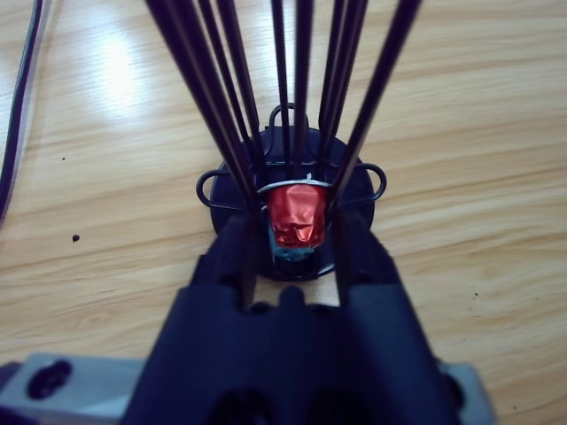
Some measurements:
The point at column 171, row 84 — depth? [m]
~0.206 m
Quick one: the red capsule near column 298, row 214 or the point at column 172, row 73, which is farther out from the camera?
the point at column 172, row 73
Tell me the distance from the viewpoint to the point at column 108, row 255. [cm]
~17.1 cm
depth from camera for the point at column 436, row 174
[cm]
~18.7 cm
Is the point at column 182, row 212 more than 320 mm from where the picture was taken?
nope
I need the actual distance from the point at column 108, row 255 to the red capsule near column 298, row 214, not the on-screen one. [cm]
~14.7 cm
